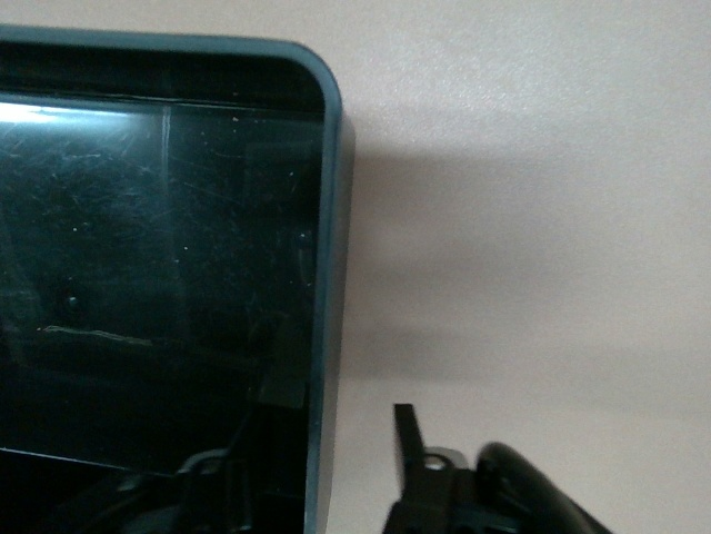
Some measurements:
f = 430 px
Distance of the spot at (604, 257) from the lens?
The depth is 20.3 centimetres.
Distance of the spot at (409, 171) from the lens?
The depth is 20.2 centimetres.
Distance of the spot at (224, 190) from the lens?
The depth is 20.2 centimetres.
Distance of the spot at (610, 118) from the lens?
The depth is 18.7 centimetres.
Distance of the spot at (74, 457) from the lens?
The depth is 25.3 centimetres.
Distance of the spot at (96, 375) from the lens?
The depth is 23.9 centimetres.
